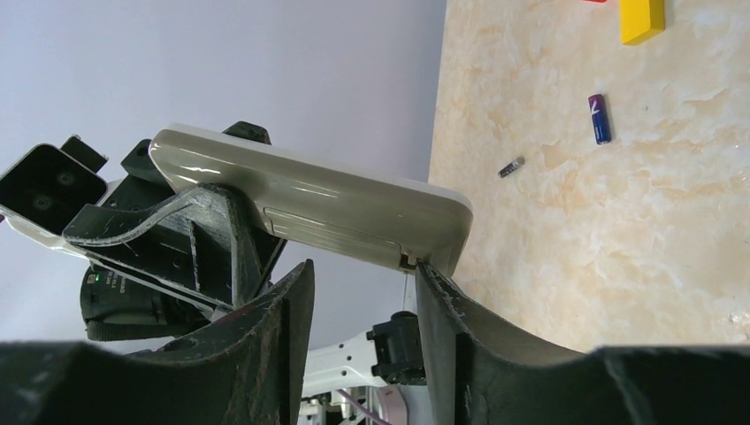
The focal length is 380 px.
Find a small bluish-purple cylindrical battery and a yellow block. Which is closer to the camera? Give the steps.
Small bluish-purple cylindrical battery: pixel (597, 108), depth ≈ 32.7 cm
Yellow block: pixel (636, 33), depth ≈ 28.2 cm
Comparison: 28.2 < 32.7
Closer: yellow block
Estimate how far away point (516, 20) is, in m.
0.447
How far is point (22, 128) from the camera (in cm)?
59.1
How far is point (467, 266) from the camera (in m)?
0.586
